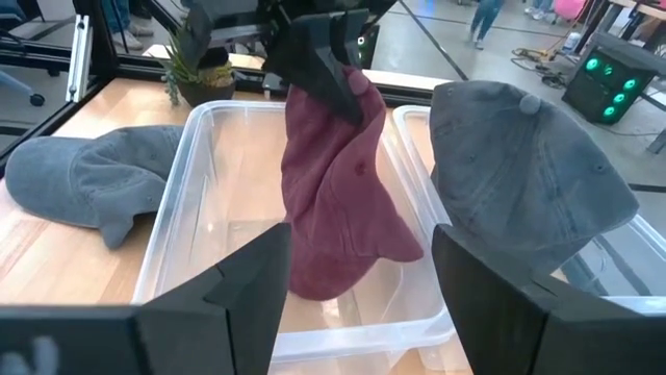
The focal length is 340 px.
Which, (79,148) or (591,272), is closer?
(591,272)

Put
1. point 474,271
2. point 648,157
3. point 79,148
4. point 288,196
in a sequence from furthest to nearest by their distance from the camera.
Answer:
point 648,157
point 79,148
point 288,196
point 474,271

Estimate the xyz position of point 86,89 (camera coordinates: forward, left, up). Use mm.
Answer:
(596, 436, 173)

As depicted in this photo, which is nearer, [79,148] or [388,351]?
[388,351]

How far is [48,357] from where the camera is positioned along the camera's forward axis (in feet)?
0.117

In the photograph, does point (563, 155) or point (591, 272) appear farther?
point (591, 272)

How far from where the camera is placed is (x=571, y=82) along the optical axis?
10.366ft

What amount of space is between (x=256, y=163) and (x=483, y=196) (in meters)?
0.240

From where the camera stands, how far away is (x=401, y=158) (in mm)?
294

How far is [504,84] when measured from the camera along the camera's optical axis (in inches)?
11.56

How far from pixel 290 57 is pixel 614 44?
12.546ft

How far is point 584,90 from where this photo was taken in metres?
3.028

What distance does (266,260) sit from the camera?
3.15 inches

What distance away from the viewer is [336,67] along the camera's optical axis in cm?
24.3

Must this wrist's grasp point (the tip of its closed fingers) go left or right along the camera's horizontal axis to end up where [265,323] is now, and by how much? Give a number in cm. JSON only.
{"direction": "left", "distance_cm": 2.7}

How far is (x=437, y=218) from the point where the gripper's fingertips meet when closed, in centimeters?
15.0

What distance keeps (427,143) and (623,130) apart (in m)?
3.428

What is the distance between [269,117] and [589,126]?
341.1 centimetres

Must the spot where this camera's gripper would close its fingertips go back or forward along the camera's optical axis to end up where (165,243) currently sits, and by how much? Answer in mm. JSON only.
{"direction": "forward", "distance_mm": 91}

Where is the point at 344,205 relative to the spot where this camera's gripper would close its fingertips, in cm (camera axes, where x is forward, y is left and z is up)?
(12.8, 0.3, 0.6)

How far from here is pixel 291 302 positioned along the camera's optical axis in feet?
1.110

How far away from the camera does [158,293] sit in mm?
178

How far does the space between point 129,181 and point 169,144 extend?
8.4 centimetres

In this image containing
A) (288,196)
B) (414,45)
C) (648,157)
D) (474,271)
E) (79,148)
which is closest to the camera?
(474,271)

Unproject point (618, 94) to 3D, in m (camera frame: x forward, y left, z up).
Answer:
(2.798, -2.364, 0.769)

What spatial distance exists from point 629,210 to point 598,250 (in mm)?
59

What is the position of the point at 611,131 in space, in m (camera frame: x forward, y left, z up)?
(2.833, -2.332, 0.464)
